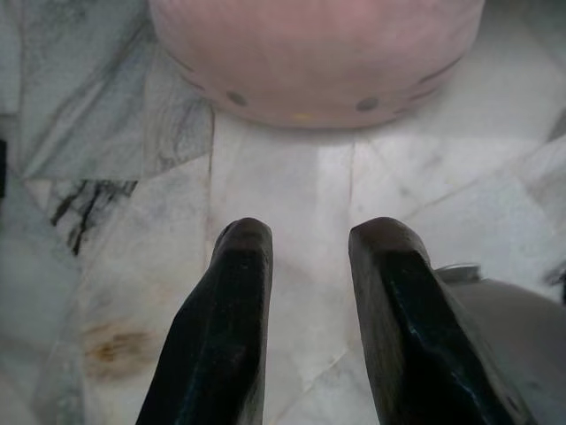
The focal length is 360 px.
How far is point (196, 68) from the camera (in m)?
0.486
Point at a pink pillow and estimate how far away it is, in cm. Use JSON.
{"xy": [313, 64], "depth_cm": 42.0}
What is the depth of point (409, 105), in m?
0.544
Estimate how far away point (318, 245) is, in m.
0.652
